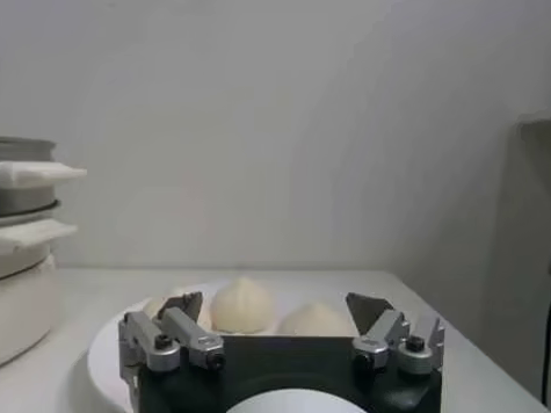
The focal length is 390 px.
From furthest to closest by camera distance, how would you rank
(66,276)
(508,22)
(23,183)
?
1. (508,22)
2. (66,276)
3. (23,183)

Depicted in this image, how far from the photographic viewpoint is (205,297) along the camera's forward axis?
1.651 feet

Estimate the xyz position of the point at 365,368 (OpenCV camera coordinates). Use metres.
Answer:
(0.034, 0.062, 0.147)

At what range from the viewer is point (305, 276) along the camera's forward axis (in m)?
0.665

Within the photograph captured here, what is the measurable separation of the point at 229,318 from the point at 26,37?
0.587 m

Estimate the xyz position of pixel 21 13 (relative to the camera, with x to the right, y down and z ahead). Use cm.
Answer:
(-42.5, -32.3, 62.5)

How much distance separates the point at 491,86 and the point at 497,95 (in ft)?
0.064

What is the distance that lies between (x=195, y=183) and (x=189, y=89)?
6.27 inches

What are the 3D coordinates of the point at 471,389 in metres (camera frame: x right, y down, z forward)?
(0.182, 0.170, 0.360)

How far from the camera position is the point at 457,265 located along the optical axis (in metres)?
0.720

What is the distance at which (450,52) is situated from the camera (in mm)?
667

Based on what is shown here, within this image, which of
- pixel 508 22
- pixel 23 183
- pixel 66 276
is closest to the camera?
pixel 23 183

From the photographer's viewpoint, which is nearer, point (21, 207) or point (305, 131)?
point (21, 207)

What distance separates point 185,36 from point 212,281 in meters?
0.410

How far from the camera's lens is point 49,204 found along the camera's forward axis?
40.5 cm

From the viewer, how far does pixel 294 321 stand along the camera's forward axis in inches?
14.09

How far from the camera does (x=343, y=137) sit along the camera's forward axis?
0.676 m

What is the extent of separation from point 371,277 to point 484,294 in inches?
9.26

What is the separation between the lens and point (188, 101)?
25.59 inches

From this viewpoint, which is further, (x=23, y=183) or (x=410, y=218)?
(x=410, y=218)

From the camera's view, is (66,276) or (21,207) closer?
(21,207)

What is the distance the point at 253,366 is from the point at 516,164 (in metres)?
0.721

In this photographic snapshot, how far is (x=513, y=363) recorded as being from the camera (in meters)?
0.751
